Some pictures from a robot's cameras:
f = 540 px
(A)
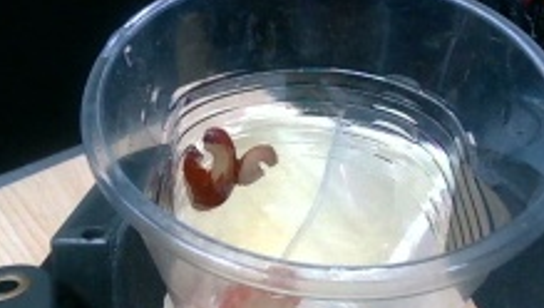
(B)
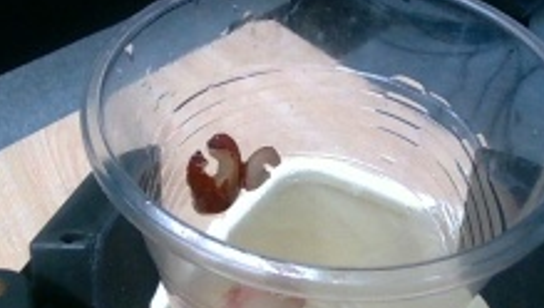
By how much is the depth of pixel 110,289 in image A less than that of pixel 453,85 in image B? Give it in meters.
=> 0.029
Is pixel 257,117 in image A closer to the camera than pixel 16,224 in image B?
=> Yes
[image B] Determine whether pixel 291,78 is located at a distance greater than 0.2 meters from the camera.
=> No
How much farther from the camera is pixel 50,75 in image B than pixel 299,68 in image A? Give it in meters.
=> 1.232
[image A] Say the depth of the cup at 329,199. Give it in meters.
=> 0.138
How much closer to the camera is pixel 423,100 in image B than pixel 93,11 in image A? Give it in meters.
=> 1.233
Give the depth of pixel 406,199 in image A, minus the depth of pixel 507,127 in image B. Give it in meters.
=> 0.036
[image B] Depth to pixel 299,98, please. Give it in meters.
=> 0.126
